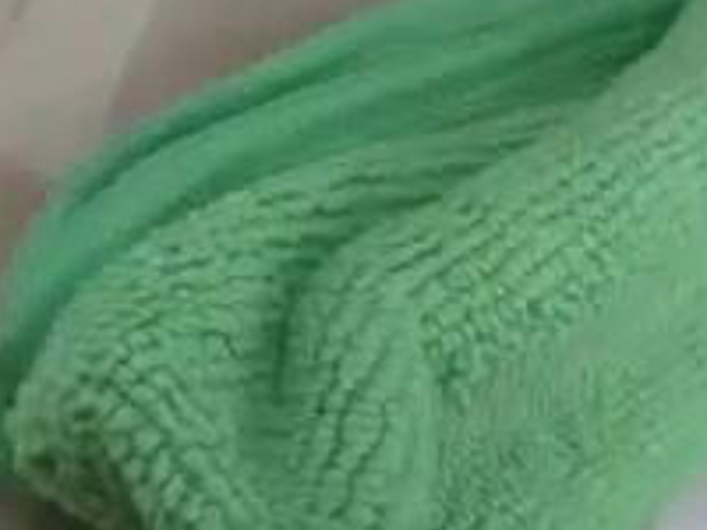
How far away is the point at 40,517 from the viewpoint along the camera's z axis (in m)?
0.109

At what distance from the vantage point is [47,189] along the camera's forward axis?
12.7cm

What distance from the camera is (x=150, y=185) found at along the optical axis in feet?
0.403

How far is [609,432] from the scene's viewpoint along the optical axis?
0.476 ft

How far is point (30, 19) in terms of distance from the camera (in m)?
0.136

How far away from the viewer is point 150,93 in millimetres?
141

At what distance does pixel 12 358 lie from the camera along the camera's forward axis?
0.107m

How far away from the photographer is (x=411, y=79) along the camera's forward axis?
0.146 meters

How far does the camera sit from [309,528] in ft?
0.282
